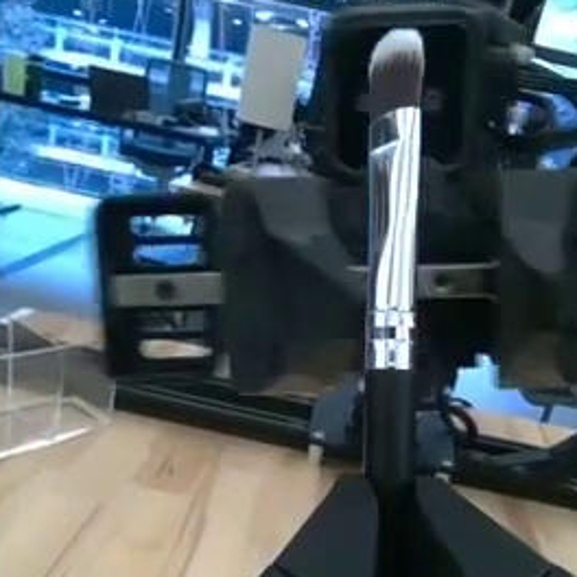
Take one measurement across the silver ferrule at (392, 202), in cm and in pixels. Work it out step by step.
Real span ≈ 3.6 cm
Endpoints: (386, 368), (396, 111)
Span in pixels = √((396 - 386)² + (368 - 111)²) = 257 px
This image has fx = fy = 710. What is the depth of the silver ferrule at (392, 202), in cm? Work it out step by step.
Distance from the camera = focal length · real span / span in pixels = 710 · 3.6 / 257 = 9.9 cm
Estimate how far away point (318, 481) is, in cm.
55.7
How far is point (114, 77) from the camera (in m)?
3.62
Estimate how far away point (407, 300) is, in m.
0.10
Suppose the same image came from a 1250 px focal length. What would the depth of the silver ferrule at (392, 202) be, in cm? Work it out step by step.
Distance from the camera = focal length · real span / span in pixels = 1250 · 3.6 / 257 = 17.5 cm
